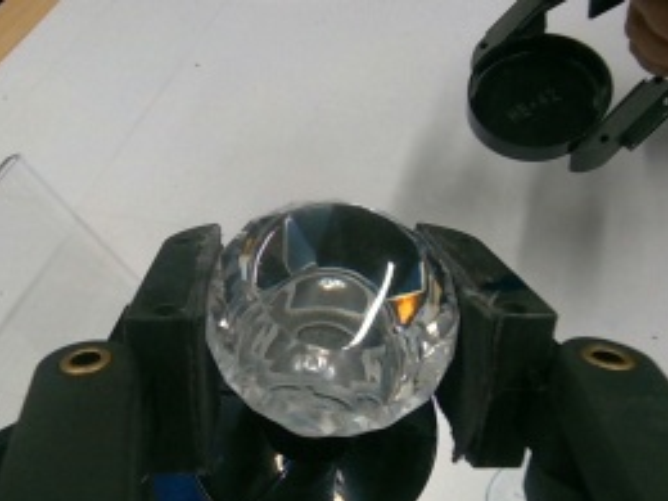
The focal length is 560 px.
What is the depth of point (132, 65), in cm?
41.8
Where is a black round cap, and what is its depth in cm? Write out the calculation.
Position in the image: (538, 83)
Endpoints: (468, 97), (610, 97)
Apparent size = 610 - 468 = 142 px
Real size: about 5.2 cm
Distance = focal length * real size / apparent size = 560 * 5.2 / 142 = 20.5 cm
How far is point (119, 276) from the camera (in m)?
0.30
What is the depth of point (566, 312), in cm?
26.0
